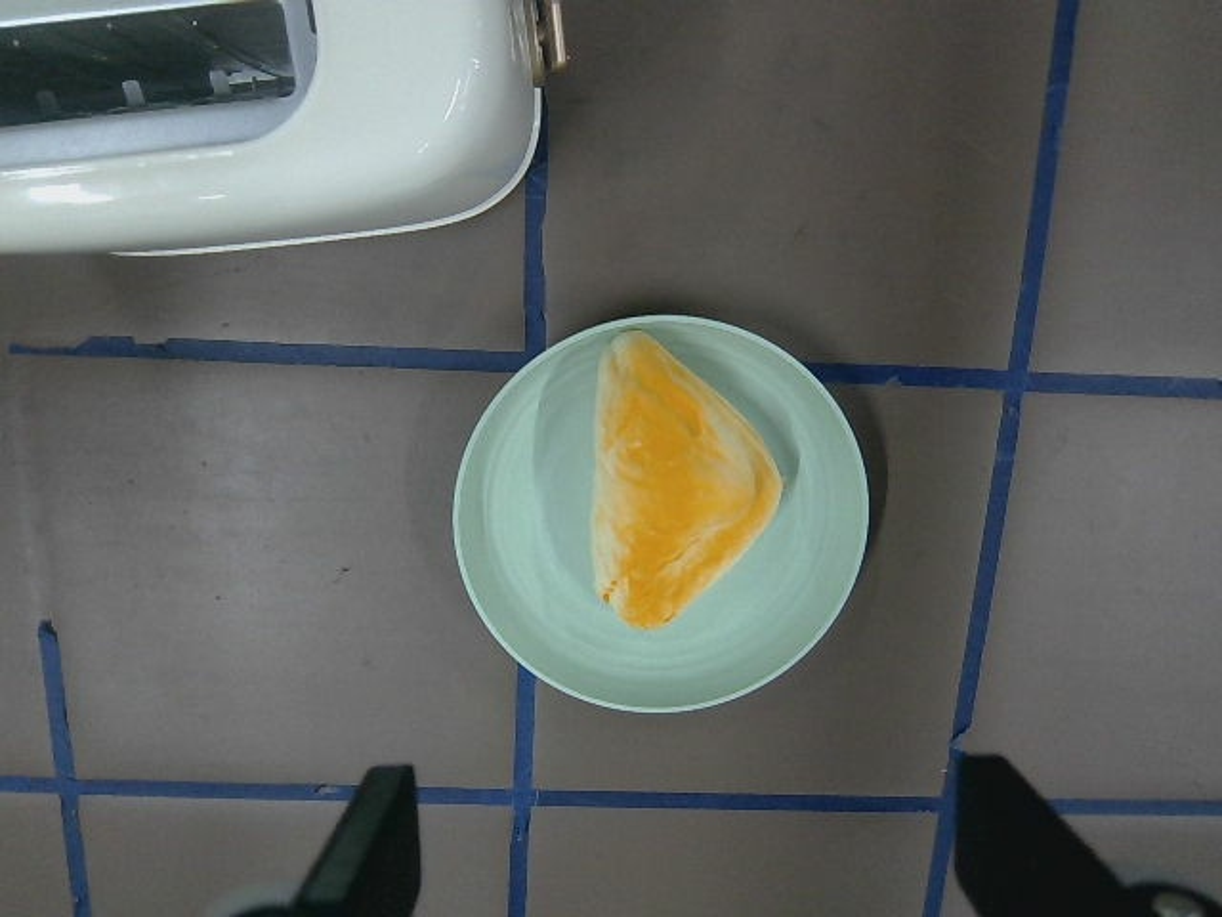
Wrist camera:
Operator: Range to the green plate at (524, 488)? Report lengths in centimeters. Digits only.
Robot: 43.4
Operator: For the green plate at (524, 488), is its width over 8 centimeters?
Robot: yes
